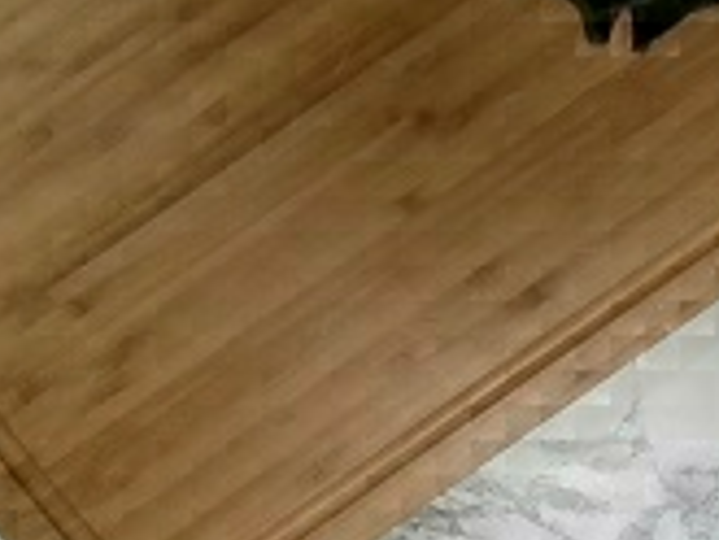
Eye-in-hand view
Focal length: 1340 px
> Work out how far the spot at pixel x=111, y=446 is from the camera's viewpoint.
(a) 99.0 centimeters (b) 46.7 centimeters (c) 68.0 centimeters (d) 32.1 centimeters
b
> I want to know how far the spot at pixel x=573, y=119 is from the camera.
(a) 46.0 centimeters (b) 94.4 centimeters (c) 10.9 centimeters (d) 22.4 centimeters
a
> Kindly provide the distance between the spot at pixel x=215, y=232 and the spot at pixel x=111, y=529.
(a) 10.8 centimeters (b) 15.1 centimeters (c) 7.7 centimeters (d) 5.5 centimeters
a
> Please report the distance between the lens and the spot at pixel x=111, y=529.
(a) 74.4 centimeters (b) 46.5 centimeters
b
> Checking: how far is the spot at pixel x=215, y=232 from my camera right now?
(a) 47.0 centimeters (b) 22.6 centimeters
a
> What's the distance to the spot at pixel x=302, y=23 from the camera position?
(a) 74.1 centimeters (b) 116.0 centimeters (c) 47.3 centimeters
c
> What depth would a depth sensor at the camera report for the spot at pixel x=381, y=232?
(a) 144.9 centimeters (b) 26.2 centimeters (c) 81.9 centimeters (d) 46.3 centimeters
d
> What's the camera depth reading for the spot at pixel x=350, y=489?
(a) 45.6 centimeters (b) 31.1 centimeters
a
